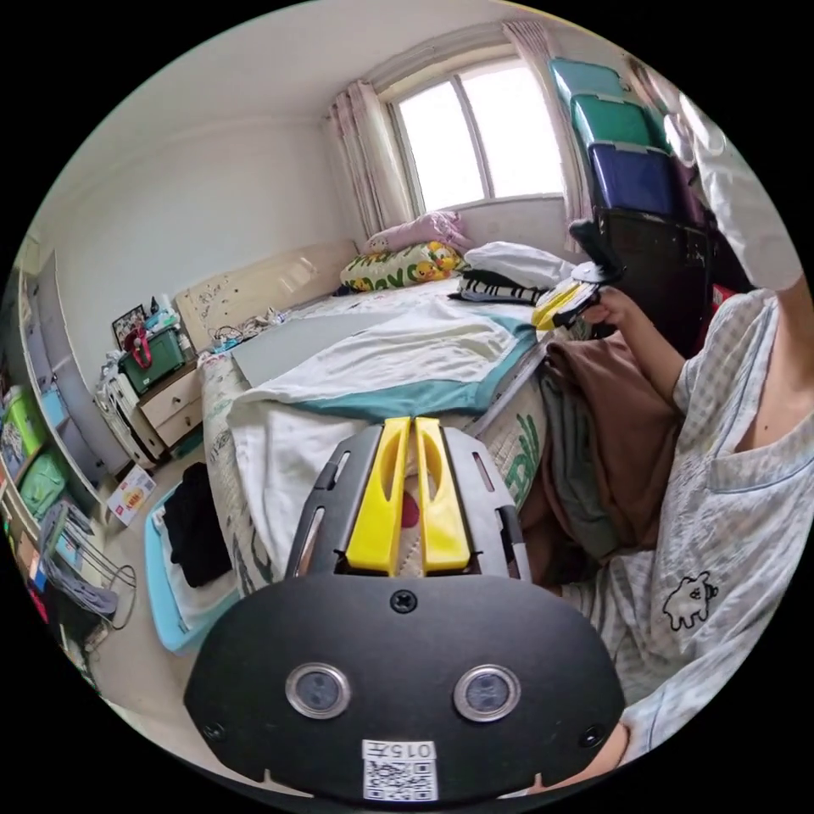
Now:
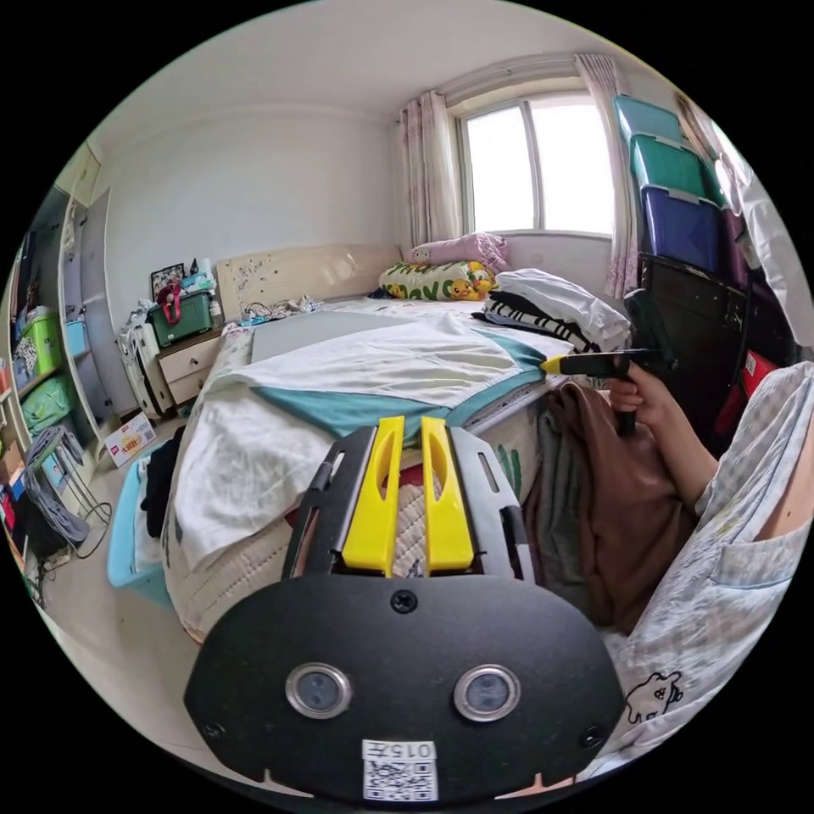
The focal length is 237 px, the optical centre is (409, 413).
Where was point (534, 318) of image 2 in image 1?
[509, 290]
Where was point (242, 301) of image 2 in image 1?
[210, 328]
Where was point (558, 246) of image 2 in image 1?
[511, 212]
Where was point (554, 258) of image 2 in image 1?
[510, 224]
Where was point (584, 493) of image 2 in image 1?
[591, 438]
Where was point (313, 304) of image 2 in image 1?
[281, 315]
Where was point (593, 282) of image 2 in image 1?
[552, 242]
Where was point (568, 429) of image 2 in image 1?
[568, 385]
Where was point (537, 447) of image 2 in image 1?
[543, 410]
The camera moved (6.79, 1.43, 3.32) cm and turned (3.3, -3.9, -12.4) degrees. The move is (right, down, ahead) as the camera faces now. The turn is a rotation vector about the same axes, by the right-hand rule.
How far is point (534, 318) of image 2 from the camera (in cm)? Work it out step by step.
Same point in image 1: (509, 290)
Lens distortion: too large to triangulate
Depth by eye: about 69.9 cm
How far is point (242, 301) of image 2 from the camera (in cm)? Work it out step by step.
Same point in image 1: (210, 328)
Lens distortion: too large to triangulate
Depth by eye: about 199.9 cm
